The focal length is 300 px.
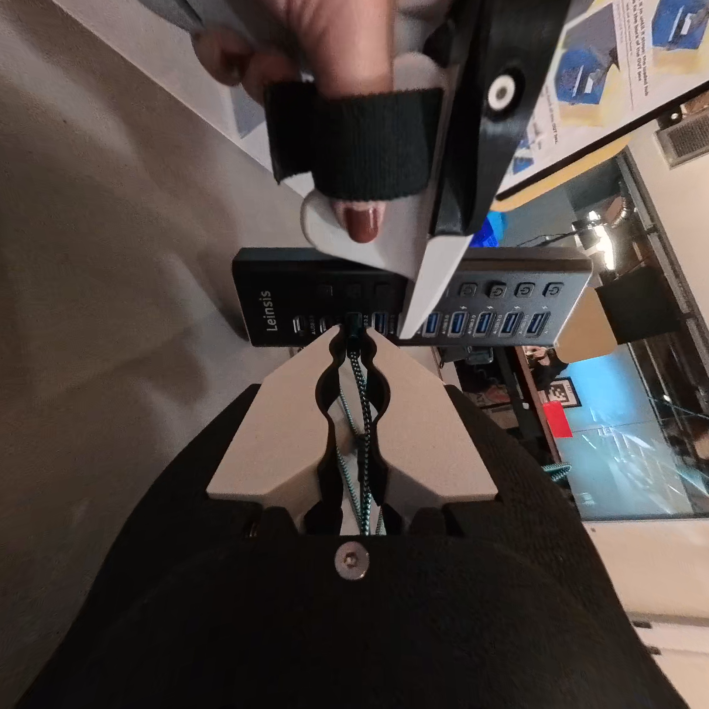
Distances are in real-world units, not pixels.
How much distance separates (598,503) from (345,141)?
4.43m

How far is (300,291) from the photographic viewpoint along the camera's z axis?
5.52 inches

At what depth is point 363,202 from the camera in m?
0.10

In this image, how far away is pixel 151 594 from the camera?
46 millimetres

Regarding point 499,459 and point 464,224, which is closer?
point 499,459

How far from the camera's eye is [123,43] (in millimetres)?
146

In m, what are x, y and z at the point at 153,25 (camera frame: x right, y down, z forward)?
(-0.095, -0.155, 0.140)

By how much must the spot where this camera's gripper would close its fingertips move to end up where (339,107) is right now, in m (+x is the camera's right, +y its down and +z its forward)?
(-0.003, -0.045, -0.083)

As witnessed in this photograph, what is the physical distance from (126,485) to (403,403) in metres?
0.10

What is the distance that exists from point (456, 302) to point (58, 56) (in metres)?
0.20

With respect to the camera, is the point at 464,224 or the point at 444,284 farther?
the point at 444,284

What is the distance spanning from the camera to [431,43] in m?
0.08

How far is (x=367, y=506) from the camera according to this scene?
19.0cm

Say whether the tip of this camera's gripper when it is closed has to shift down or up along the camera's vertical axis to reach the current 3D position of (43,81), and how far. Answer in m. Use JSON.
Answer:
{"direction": "up", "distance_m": 0.094}

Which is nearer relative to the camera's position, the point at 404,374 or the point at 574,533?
the point at 574,533

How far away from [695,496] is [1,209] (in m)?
4.61

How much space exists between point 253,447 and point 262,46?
10.7cm

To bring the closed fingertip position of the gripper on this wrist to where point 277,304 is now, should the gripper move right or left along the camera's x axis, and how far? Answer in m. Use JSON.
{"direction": "left", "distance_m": 0.037}

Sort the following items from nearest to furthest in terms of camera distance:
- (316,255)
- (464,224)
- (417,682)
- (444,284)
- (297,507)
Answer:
(417,682) < (297,507) < (464,224) < (444,284) < (316,255)

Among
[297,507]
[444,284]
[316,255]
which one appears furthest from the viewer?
[316,255]

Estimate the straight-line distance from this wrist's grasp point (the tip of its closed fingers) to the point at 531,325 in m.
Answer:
0.09

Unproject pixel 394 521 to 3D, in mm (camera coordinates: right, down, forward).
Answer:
(32, 133, 237)

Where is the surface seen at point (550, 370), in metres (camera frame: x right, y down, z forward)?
(1.351, 0.111, 2.051)

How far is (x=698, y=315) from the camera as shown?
2816mm

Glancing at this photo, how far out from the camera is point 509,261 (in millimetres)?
137

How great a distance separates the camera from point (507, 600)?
4.5 centimetres

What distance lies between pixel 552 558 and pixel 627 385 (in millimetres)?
4175
